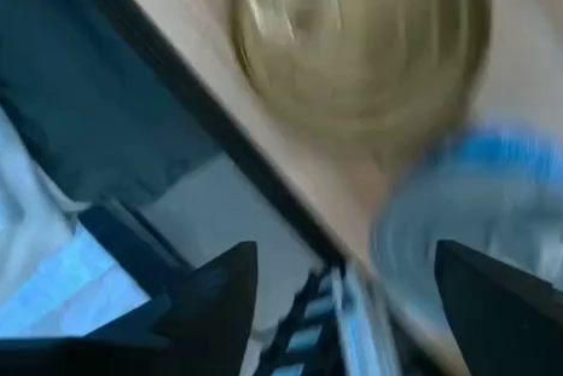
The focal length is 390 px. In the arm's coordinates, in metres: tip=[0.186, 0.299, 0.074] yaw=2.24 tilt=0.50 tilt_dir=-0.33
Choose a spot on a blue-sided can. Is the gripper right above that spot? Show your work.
Blue-sided can: pixel (495, 243)
Spot straight below the gripper: (419, 135)
Error right in the image: about 0.040 m
Error up in the image: about -0.027 m
Image right, in the arm's axes = (cos(yaw), sin(yaw)) = (cos(2.24), sin(2.24)) = (-0.620, 0.784)
Image up, in the arm's axes = (-sin(yaw), cos(yaw)) = (-0.784, -0.620)
Move = error right * image right + error up * image up = 0.040 * (-0.620, 0.784) + (-0.027) * (-0.784, -0.620) = (-0.004, 0.048) m
Target = tip + move = (0.186, 0.299) + (-0.004, 0.048) = (0.182, 0.347) m
Length of the move = sqrt((-0.004)^2 + 0.048^2) = 0.048 m
Lined up (within 0.02 m)? 0.048 >= 0.02, so no
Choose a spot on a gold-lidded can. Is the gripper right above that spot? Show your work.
Gold-lidded can: pixel (357, 44)
Spot straight below the gripper: (419, 135)
Error right in the image: about -0.020 m
Error up in the image: about 0.043 m
Image right, in the arm's axes = (cos(yaw), sin(yaw)) = (cos(2.24), sin(2.24)) = (-0.620, 0.784)
Image up, in the arm's axes = (-sin(yaw), cos(yaw)) = (-0.784, -0.620)
Move = error right * image right + error up * image up = -0.020 * (-0.620, 0.784) + 0.043 * (-0.784, -0.620) = (-0.021, -0.042) m
Target = tip + move = (0.186, 0.299) + (-0.021, -0.042) = (0.165, 0.257) m
Length of the move = sqrt((-0.021)^2 + (-0.042)^2) = 0.047 m
Lined up (within 0.02 m)? 0.047 >= 0.02, so no
